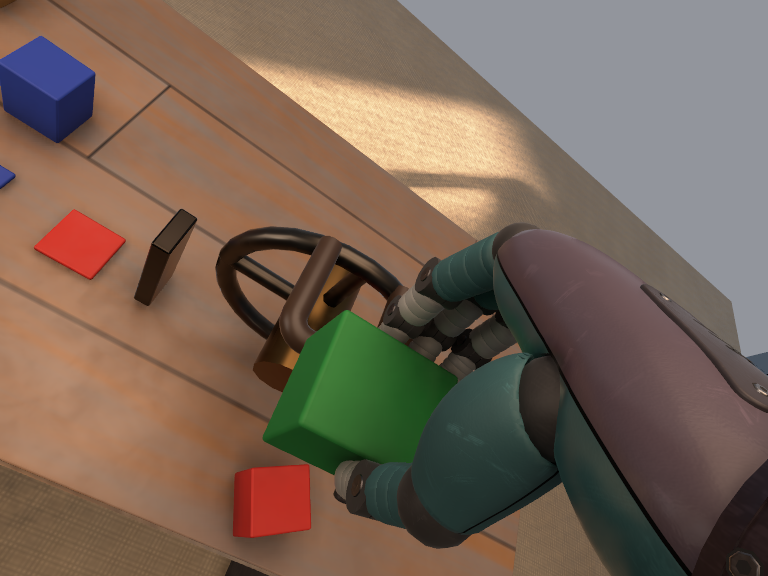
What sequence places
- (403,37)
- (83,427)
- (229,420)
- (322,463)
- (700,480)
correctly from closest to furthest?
(700,480), (322,463), (83,427), (229,420), (403,37)

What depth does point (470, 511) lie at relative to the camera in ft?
0.343

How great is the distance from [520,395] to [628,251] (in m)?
2.983

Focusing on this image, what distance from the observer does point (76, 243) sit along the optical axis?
0.404 m

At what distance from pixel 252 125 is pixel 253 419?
1.152 feet

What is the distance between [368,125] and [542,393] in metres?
1.939

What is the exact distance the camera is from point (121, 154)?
0.464m

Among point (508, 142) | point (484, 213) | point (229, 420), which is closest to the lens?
point (229, 420)

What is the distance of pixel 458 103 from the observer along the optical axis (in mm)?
2344

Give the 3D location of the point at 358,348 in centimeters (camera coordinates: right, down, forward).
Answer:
(-1.0, 2.3, 17.9)

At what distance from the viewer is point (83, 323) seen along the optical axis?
38.9 cm

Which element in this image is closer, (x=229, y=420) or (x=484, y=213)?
(x=229, y=420)

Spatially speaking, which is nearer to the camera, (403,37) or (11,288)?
(11,288)

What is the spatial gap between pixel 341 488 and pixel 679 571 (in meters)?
0.120

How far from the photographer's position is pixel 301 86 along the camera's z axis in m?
1.780

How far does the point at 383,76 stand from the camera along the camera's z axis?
2091mm

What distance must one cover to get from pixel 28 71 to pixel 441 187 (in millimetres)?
1725

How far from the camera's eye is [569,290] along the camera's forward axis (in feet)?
0.335

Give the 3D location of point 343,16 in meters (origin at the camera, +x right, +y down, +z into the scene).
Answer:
(-0.184, -1.233, 2.105)

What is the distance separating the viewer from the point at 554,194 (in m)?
2.509

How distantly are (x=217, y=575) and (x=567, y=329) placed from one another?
3.927 feet

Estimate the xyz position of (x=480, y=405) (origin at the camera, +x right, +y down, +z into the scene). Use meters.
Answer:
(0.020, 0.025, 0.098)

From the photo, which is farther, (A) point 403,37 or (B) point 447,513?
(A) point 403,37
